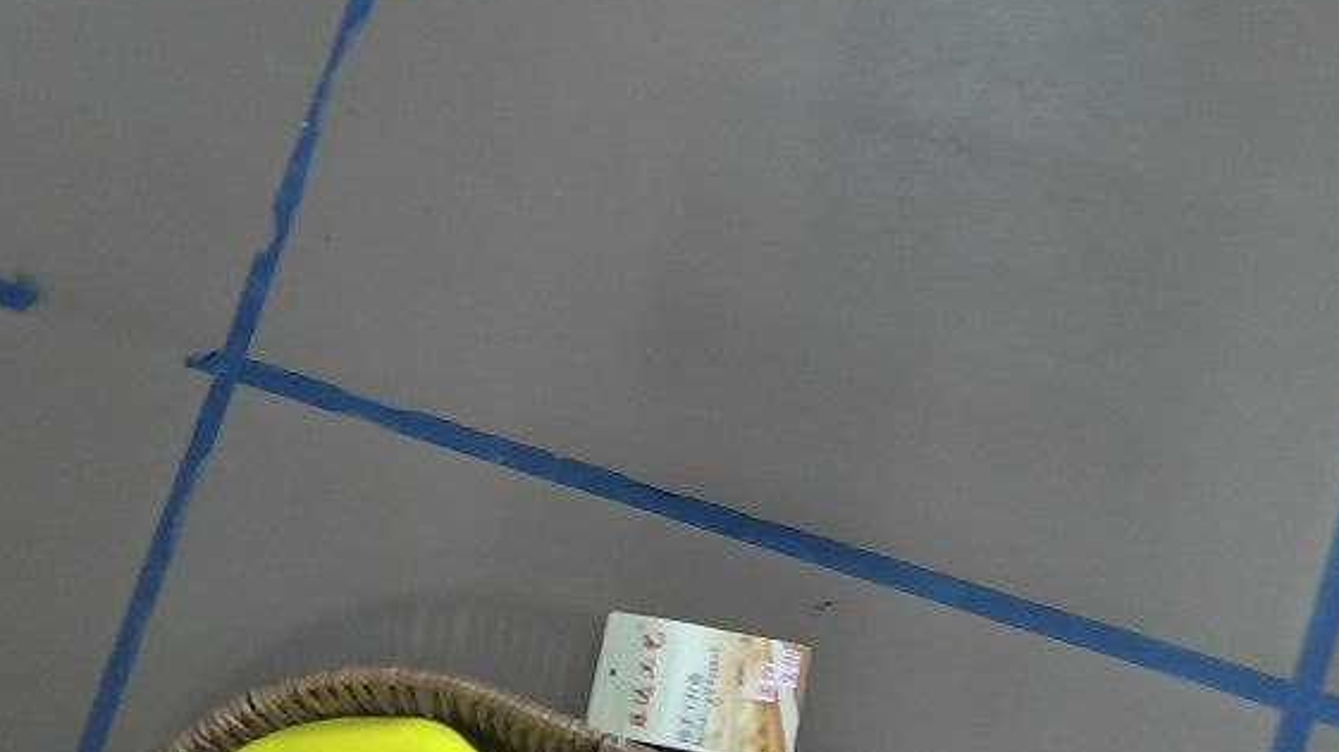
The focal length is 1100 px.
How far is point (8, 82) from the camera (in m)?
0.445
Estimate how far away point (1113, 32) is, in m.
0.397
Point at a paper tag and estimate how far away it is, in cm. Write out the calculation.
Pixel: (693, 688)
Opposite edges: (598, 669), (800, 708)
Span in the image = sqrt((800 - 598)^2 + (708 - 669)^2) = 206 px
Real span: about 7.1 cm
Distance from the camera = focal length * real span / span in the image = 1100 * 7.1 / 206 = 37.9 cm
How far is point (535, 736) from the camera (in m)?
0.351
